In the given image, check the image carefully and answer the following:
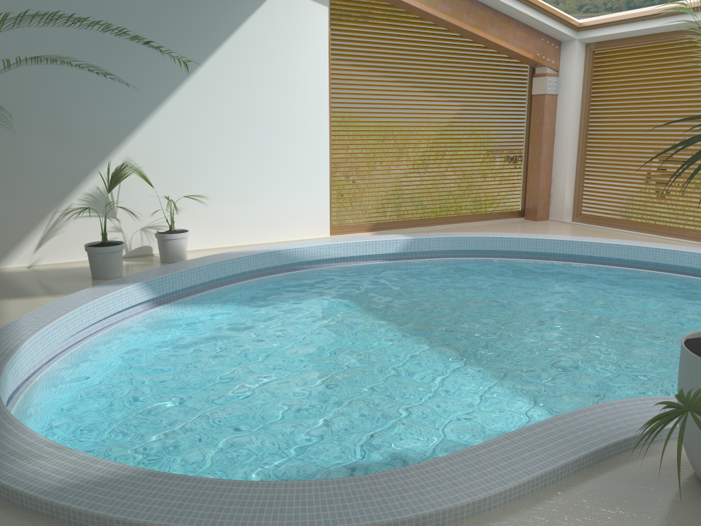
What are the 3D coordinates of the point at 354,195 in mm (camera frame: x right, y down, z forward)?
(104, -1856, 16709)

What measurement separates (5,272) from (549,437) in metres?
6.36

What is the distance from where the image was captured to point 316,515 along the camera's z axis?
2455mm

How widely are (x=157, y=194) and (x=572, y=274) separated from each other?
5495 mm

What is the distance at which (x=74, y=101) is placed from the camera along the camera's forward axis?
7.12m

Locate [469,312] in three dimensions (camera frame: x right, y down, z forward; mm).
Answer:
(1243, 516, 6315)

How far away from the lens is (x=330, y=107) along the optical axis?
8.96 metres

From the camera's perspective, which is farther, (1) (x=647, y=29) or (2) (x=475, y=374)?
(1) (x=647, y=29)

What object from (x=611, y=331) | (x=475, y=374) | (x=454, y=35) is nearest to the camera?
(x=475, y=374)

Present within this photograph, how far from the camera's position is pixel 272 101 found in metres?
8.32

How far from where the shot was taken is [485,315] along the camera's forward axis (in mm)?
6223

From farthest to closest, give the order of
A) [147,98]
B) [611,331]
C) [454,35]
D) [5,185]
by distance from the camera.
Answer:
1. [454,35]
2. [147,98]
3. [5,185]
4. [611,331]

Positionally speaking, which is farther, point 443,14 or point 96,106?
point 443,14

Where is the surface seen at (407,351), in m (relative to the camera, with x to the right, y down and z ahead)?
(0.49, 0.76, 5.21)

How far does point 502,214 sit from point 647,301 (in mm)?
4521

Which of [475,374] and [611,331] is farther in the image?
[611,331]

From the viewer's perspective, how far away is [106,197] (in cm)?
749

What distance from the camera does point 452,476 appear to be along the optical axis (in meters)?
2.73

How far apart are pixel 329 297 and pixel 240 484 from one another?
4.26 meters

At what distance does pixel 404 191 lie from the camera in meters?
16.4

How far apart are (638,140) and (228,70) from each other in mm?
6538

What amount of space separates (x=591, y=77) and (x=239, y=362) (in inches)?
323

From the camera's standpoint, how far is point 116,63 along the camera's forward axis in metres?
7.26
